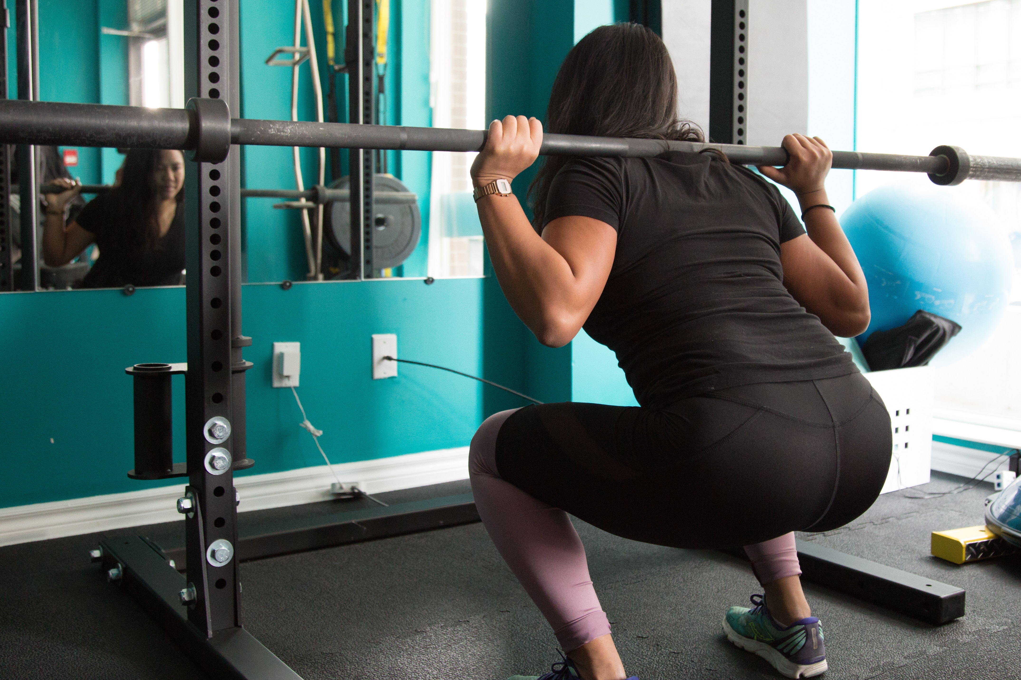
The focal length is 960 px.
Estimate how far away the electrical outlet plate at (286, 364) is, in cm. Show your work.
Endpoints: (286, 342), (285, 387)
Real size ~ 12.7 cm
Size in the image = sqrt((286 - 285)**2 + (387 - 342)**2) = 45 px
Distance from the camera = focal length * real size / size in the image = 960 * 12.7 / 45 = 270.9 cm
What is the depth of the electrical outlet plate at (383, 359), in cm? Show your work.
Endpoints: (384, 334), (385, 378)
Real size ~ 13.3 cm
Size in the image = sqrt((385 - 384)**2 + (378 - 334)**2) = 44 px
Distance from the camera = focal length * real size / size in the image = 960 * 13.3 / 44 = 290.2 cm
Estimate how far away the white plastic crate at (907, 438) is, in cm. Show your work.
Endpoints: (898, 369), (915, 485)
Real size ~ 35.2 cm
Size in the image = sqrt((915 - 898)**2 + (485 - 369)**2) = 117 px
Distance from the camera = focal length * real size / size in the image = 960 * 35.2 / 117 = 288.8 cm
